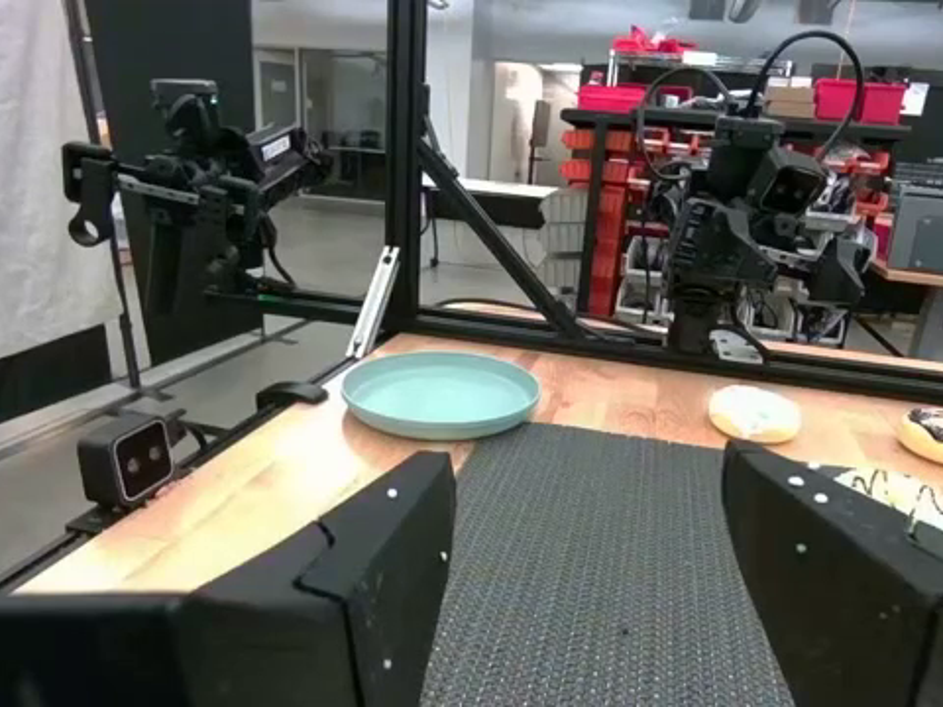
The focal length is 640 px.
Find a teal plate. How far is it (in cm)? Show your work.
Pixel: (429, 393)
Edge pixels: (344, 395), (539, 395)
Apparent span = 539 - 344 = 195 px
Actual span: about 17.9 cm
Distance from the camera = focal length * actual span / apparent span = 640 * 17.9 / 195 = 58.7 cm
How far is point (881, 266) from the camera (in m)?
2.098
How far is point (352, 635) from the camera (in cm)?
6.0
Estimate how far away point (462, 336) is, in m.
0.787
